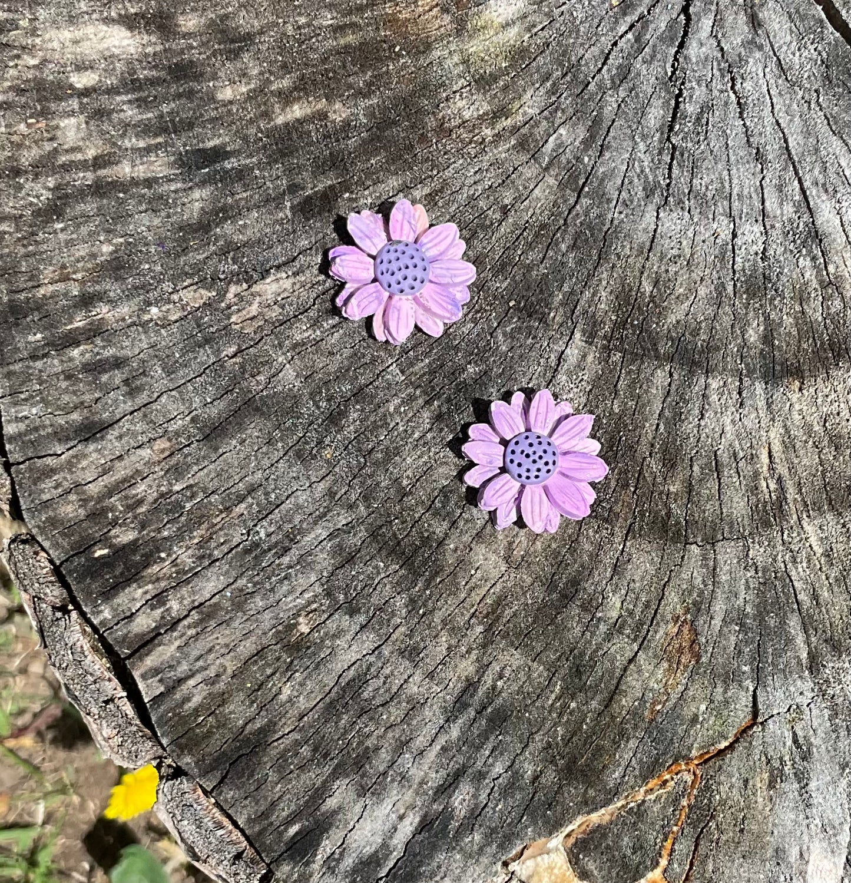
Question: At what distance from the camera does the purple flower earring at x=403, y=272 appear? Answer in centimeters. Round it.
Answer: 16 cm

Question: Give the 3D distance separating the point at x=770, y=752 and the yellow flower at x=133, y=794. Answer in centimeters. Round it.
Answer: 11 cm

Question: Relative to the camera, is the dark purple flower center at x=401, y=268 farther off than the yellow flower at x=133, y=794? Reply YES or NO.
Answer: NO

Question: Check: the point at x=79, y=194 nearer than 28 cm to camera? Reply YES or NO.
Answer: YES

